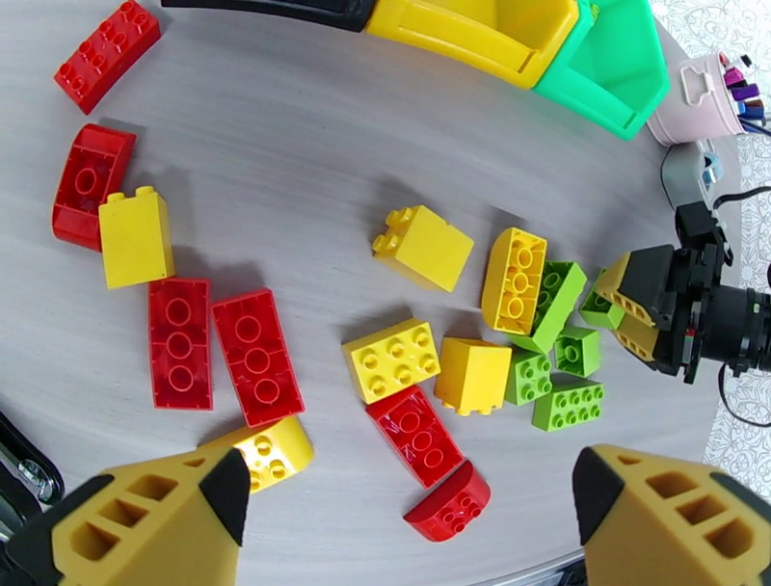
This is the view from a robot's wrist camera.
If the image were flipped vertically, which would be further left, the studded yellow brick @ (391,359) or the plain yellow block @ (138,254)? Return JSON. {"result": "the plain yellow block"}
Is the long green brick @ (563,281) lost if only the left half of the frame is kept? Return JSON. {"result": "yes"}
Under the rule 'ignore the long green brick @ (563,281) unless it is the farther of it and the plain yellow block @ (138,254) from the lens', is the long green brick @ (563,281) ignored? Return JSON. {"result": "no"}
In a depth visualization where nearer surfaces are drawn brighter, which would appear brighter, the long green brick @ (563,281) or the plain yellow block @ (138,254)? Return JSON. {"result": "the plain yellow block"}
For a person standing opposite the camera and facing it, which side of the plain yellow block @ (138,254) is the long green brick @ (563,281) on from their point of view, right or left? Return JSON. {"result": "left"}
